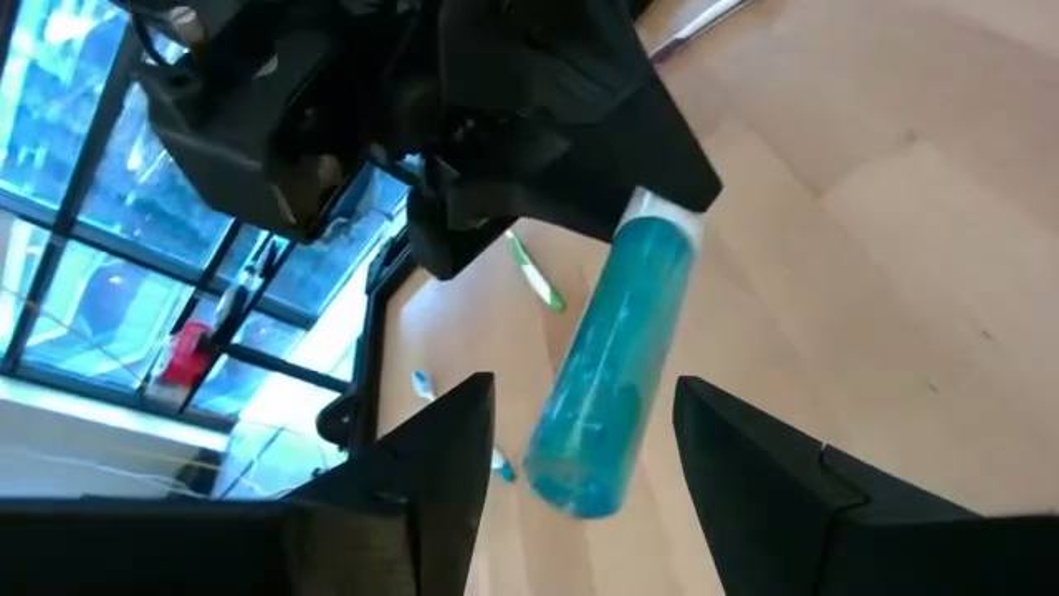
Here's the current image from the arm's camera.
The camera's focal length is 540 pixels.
What's the grasp width for the teal tube, in centimeters? Digits only. 2
